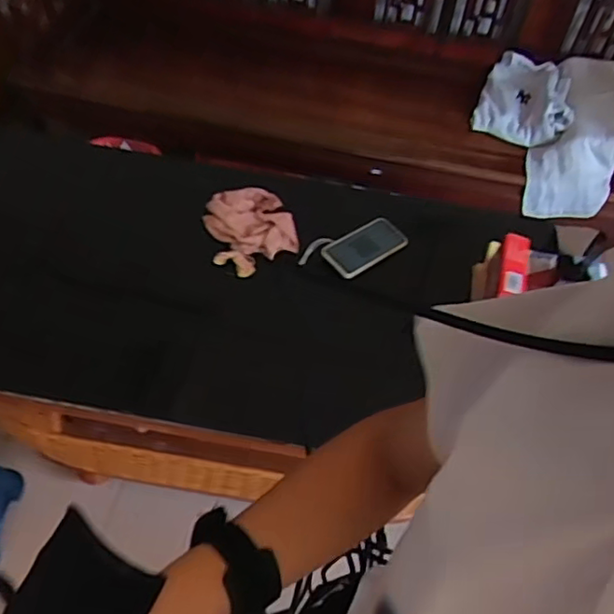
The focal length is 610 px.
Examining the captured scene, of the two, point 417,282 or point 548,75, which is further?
point 548,75

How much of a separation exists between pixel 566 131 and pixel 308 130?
0.700 metres

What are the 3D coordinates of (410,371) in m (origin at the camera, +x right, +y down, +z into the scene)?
(0.235, 0.148, 1.398)

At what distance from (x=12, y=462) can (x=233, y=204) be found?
2.527 ft

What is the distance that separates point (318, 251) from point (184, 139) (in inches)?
30.24

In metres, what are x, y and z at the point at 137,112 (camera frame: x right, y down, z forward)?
(-0.458, -0.526, 1.660)

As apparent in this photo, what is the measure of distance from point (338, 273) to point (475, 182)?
2.188ft

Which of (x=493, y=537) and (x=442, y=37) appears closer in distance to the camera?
(x=493, y=537)

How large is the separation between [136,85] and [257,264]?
73.0 centimetres

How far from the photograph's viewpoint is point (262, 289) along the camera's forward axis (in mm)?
1241

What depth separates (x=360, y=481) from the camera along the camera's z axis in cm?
40.3

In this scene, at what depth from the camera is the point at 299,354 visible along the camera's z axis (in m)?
1.385

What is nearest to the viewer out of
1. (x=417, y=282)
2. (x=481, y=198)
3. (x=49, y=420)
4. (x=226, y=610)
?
(x=226, y=610)

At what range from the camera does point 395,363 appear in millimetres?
1370

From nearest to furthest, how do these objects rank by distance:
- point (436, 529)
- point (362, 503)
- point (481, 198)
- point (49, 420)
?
point (436, 529) → point (362, 503) → point (49, 420) → point (481, 198)

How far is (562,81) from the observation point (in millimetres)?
1734

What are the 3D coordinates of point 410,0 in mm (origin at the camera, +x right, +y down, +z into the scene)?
(311, -924, 1848)

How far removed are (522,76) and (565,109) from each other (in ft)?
0.702

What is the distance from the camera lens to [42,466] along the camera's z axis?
1.379 meters

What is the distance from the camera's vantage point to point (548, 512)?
226 millimetres

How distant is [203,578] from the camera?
1.092 ft

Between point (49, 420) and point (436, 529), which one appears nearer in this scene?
point (436, 529)

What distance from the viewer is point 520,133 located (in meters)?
1.724
